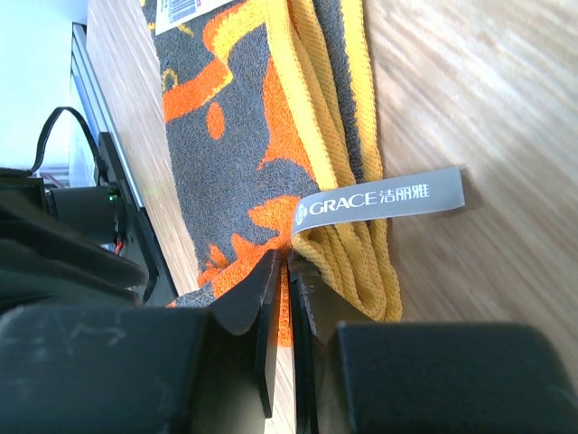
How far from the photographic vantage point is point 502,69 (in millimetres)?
90

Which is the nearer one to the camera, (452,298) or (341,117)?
(452,298)

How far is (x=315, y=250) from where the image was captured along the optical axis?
12.1cm

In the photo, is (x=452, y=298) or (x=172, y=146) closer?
(x=452, y=298)

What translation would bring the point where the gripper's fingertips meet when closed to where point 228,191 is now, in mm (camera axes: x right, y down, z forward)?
(-29, -31, 33)

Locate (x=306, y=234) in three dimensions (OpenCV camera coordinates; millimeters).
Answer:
(6, 6, 126)

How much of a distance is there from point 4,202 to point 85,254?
4.0 cm

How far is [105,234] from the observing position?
35.0cm

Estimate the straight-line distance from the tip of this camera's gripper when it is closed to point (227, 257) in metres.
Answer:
0.053

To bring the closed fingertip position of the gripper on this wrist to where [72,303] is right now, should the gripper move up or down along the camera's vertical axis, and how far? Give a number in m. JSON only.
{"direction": "down", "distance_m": 0.021}

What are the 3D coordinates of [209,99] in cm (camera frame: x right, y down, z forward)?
(-4.3, -6.2, 18.8)

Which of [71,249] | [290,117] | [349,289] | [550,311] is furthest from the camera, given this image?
[71,249]

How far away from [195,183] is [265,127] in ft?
0.227

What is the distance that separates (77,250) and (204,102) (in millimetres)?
99

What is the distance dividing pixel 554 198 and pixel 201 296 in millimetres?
145

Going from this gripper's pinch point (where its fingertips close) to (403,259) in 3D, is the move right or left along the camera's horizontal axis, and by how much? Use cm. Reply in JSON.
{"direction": "right", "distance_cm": 4.1}

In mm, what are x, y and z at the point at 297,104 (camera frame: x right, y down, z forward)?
(3, -39, 123)

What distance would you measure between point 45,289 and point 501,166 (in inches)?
6.88

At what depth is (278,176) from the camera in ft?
0.493

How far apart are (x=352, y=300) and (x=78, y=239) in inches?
5.46

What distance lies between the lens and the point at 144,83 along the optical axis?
0.301m

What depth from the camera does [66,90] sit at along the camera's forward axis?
56.3cm

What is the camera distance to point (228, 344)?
0.045 meters

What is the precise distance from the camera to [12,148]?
59.3 centimetres

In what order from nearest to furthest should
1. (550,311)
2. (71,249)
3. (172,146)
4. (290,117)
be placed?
(550,311), (290,117), (71,249), (172,146)

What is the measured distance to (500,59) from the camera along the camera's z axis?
90mm

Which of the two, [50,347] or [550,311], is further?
[550,311]
